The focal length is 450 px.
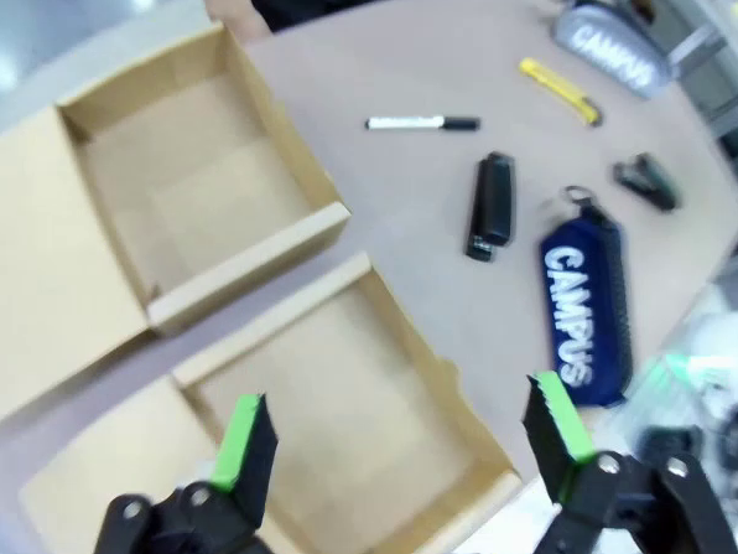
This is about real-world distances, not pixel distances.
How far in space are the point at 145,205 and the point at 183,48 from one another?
0.528 ft

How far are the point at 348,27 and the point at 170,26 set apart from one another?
1.143 meters

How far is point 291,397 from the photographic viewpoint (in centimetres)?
40.0

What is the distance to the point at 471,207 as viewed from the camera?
49.3 cm

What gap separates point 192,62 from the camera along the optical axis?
406mm

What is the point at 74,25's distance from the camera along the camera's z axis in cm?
122.4

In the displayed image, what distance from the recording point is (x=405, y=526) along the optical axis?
0.391m

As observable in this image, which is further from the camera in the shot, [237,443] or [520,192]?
[520,192]

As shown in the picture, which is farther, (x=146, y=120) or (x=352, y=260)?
(x=146, y=120)

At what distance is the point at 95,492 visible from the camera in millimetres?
270

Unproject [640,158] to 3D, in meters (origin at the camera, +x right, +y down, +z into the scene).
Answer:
(0.397, -0.175, 0.558)

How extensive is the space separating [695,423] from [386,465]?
693mm

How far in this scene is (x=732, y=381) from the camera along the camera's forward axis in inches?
23.88

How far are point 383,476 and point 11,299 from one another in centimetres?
36.5

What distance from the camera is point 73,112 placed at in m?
0.344

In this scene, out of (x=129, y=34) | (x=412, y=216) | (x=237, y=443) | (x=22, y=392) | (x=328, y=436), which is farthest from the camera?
(x=129, y=34)

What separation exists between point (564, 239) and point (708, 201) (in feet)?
1.383

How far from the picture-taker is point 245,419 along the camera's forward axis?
0.393ft

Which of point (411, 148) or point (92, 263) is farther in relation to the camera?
point (411, 148)

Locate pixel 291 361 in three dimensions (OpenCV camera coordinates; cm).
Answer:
(-7.2, 7.8, 40.8)

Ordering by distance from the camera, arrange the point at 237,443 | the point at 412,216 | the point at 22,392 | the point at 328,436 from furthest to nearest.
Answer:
1. the point at 412,216
2. the point at 328,436
3. the point at 22,392
4. the point at 237,443

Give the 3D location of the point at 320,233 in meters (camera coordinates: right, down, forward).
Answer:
(-0.039, -0.035, 0.357)

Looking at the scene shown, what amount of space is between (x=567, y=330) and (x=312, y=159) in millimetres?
330
